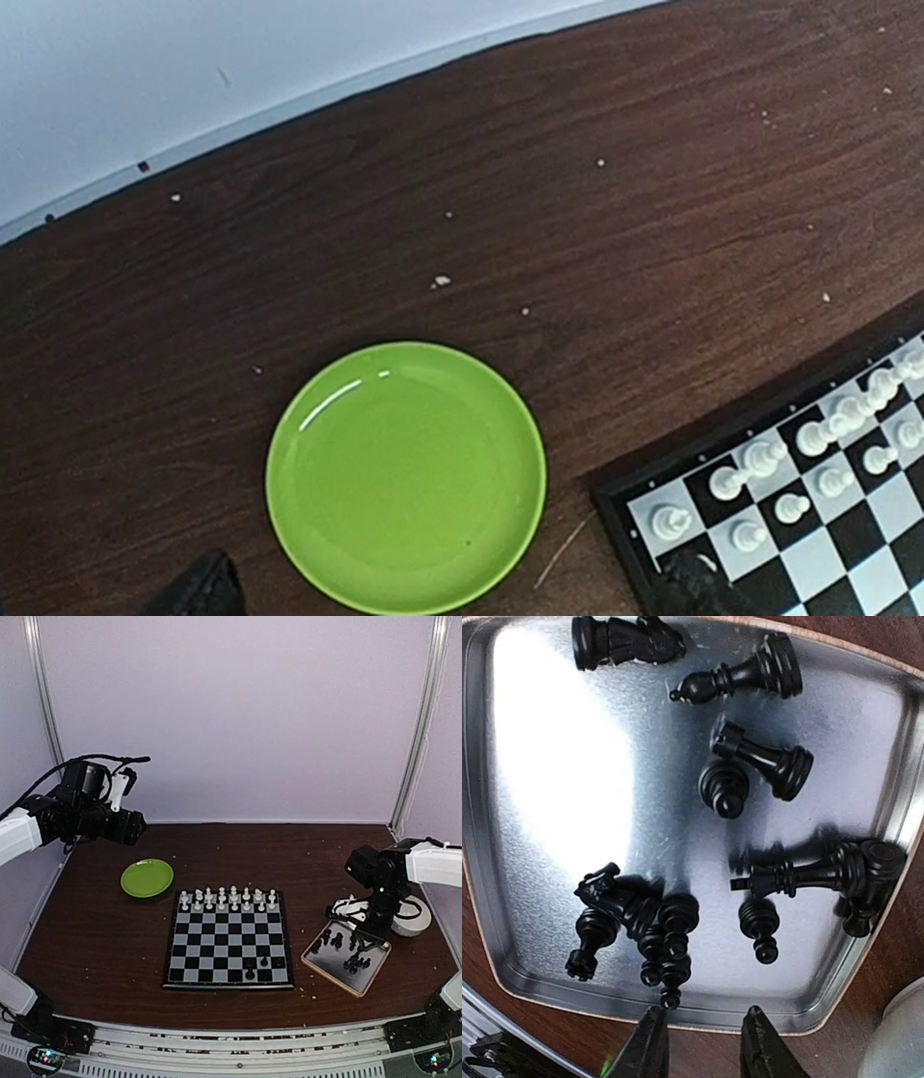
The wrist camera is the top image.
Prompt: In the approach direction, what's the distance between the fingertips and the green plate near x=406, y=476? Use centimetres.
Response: 19.3

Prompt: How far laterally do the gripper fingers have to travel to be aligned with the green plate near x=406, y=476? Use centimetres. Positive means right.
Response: -2.3

